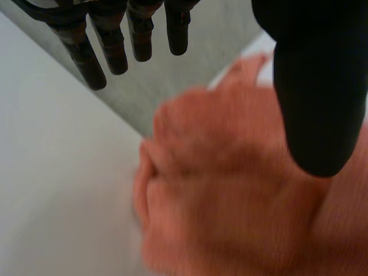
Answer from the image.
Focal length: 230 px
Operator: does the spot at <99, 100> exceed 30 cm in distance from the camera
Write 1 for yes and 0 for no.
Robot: 1
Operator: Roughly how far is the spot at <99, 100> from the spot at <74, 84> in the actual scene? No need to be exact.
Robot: 6 cm.
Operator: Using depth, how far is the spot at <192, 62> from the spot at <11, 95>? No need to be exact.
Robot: 37 cm.
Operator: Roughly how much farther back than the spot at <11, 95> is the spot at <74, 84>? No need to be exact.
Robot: 15 cm.
